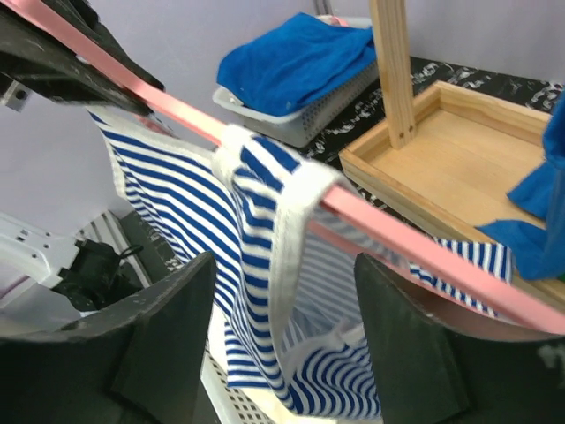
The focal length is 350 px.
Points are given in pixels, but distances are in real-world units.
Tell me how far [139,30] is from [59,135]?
0.853ft

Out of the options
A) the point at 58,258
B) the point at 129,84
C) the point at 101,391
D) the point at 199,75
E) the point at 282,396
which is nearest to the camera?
the point at 101,391

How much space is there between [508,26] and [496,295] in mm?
690

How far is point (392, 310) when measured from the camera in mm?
97

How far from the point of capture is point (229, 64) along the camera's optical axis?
2.314ft

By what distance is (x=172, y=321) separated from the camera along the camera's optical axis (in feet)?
0.312

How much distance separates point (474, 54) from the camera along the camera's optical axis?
672 mm

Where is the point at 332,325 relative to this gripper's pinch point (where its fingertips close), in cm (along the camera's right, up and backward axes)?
(2.9, -4.4, -5.1)

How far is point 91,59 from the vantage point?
0.150 meters

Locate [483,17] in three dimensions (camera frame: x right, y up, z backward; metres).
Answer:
(0.353, 0.355, -0.611)

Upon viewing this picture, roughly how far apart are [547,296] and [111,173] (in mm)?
805

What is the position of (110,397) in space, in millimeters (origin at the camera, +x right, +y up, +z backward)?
(-33, -34, -64)

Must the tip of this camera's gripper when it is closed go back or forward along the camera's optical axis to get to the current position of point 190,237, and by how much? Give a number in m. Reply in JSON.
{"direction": "forward", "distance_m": 0.087}

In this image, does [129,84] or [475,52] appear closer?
[129,84]

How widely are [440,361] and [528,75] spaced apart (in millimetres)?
743

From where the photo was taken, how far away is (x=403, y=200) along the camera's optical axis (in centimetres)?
49.2

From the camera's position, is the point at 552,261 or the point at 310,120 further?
the point at 310,120

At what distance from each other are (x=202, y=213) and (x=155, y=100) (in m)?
0.080

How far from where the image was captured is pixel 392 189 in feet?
1.649

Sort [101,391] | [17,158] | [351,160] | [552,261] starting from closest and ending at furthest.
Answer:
[101,391] < [552,261] < [351,160] < [17,158]

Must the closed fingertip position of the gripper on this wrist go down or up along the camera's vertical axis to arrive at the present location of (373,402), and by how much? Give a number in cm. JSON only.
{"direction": "down", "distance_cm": 10.7}

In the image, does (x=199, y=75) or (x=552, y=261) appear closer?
(x=552, y=261)

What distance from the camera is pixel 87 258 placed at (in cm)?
48.8

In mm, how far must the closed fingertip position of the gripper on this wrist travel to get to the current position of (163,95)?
91

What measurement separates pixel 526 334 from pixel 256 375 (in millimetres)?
288

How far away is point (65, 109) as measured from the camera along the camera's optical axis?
0.664 metres

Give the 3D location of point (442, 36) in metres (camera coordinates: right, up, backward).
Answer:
(0.320, 0.366, -0.699)
